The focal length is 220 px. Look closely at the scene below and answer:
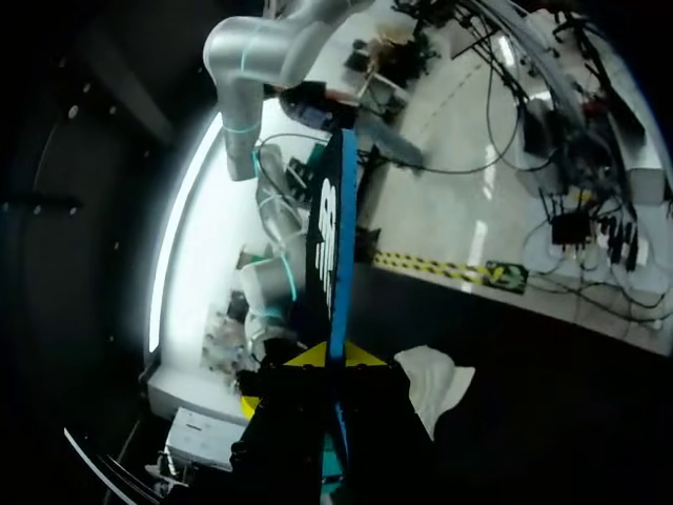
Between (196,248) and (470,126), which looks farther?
(196,248)

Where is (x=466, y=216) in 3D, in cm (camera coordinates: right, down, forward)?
(87.8, -28.7, 131.8)

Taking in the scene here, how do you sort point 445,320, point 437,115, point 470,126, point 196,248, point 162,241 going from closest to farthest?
point 445,320 → point 470,126 → point 437,115 → point 162,241 → point 196,248

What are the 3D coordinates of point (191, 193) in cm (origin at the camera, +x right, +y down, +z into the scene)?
(-215.0, -96.3, 266.9)

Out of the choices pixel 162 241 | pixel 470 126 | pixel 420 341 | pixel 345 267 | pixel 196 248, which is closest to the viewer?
pixel 345 267

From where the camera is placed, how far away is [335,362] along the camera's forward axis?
9.1cm

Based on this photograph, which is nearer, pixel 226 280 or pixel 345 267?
pixel 345 267

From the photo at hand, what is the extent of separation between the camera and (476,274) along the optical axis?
1099 millimetres

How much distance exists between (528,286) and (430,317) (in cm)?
78.9

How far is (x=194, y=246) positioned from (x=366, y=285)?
3.007 meters

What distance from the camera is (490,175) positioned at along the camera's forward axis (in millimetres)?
1145

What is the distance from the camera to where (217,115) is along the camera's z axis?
2.265 meters

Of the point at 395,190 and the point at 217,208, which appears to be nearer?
the point at 395,190

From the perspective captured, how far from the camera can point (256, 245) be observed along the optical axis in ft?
9.682

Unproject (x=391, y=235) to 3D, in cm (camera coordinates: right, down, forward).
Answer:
(55.9, -23.9, 224.5)

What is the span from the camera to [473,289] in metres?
1.082

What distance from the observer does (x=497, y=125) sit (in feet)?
3.590

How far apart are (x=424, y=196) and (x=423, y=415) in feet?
6.375

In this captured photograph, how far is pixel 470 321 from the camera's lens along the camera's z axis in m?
0.304

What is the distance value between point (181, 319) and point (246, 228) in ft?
6.021

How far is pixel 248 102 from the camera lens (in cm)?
34.0

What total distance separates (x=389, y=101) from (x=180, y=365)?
5847 mm

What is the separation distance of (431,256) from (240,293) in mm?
2258
